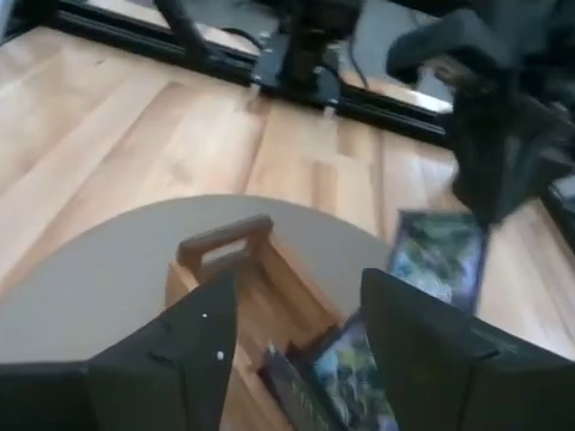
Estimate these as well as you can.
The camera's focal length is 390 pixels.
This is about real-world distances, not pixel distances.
Query: Measure how far the spot at 38,123 and the spot at 296,317 are from each other.
Result: 0.313 metres
Query: Depth order question: does the spot at 151,206 come after the spot at 539,263 going away from the camera?
Result: no
Query: how far is it the spot at 153,158 to the spot at 151,206
Result: 0.069 metres
